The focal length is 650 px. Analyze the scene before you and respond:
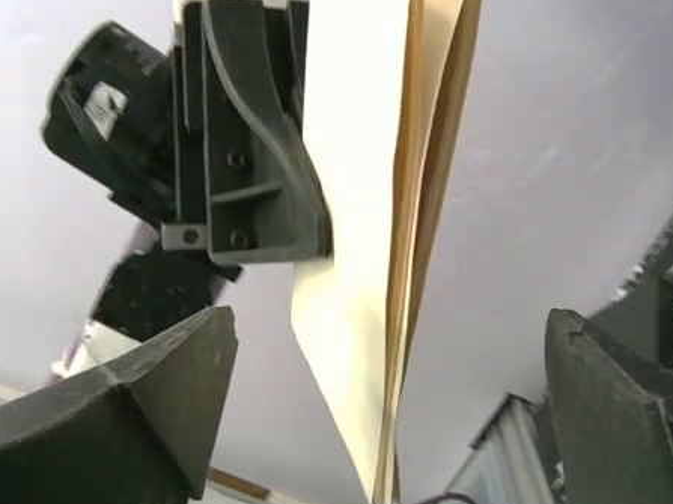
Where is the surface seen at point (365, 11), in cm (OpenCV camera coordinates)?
(0.7, -5.4, 14.6)

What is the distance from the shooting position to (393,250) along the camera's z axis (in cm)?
14.4

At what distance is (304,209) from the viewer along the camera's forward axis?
18.9 cm

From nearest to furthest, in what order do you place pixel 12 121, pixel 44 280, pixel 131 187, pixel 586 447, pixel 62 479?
pixel 62 479, pixel 586 447, pixel 131 187, pixel 12 121, pixel 44 280

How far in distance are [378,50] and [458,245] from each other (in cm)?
61.5

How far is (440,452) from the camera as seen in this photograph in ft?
2.80

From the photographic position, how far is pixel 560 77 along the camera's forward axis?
660mm

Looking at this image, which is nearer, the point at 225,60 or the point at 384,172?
the point at 384,172

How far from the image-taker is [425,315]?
0.78m

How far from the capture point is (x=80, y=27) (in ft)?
2.24

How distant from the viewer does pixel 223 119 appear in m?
0.25

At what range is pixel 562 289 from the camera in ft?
2.46

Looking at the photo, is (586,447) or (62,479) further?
(586,447)

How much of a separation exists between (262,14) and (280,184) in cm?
7.7

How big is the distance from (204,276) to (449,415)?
1.837 feet

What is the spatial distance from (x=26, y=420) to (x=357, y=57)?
0.336 feet

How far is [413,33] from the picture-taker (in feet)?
0.41

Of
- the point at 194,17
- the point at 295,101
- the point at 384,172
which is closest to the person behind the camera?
the point at 384,172

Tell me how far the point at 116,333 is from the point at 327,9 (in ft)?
0.86

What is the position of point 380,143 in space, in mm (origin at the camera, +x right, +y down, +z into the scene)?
(10, -24, 144)

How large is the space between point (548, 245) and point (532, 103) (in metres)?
0.17

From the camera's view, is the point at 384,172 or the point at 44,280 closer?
the point at 384,172

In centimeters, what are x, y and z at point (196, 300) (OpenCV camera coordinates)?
(-7.3, 2.6, 36.0)
